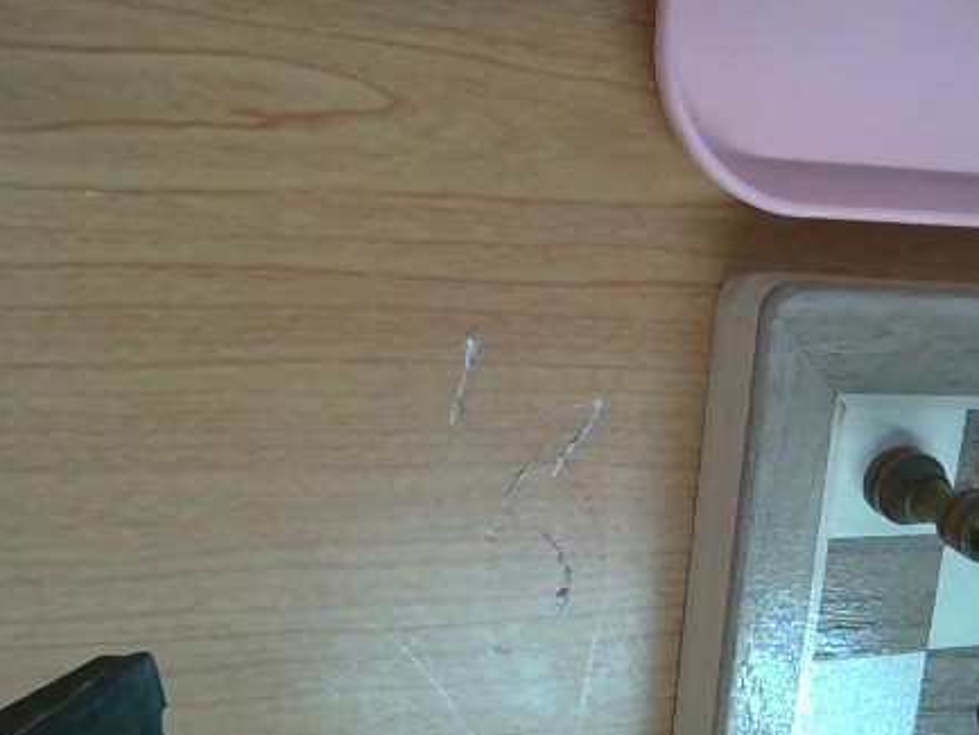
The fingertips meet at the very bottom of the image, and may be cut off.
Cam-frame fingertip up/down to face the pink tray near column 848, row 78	up
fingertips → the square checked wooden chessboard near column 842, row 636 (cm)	12.7
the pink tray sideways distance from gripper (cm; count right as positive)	6.2
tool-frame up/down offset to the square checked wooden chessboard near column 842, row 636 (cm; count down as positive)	6.5
